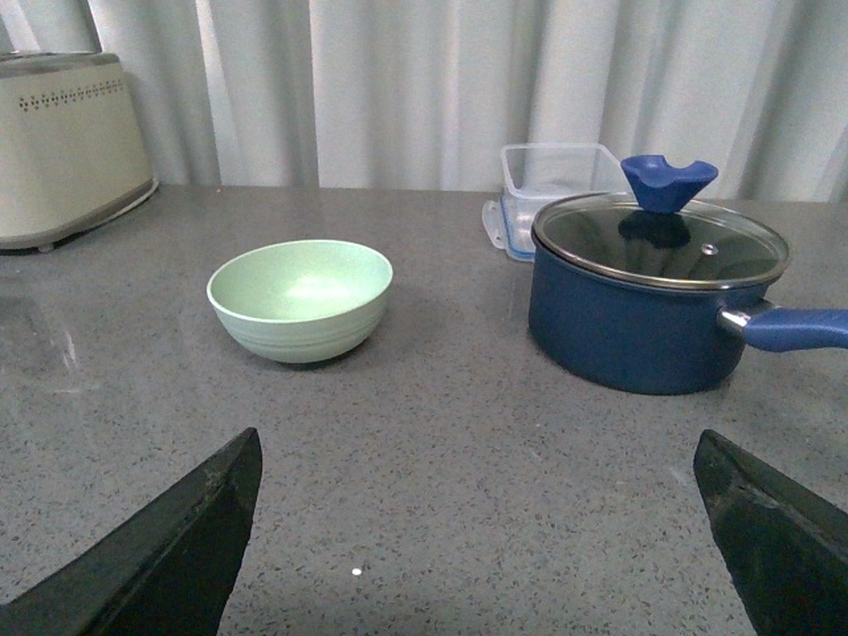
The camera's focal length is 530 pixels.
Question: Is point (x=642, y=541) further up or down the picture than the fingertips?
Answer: down

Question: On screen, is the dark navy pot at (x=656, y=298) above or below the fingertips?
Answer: above

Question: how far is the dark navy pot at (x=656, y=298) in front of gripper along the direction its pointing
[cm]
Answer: 20.8

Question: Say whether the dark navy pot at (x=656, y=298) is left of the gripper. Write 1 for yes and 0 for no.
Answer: 0

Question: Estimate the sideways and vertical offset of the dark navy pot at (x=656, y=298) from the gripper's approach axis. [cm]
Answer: 13.1 right; 7.6 down

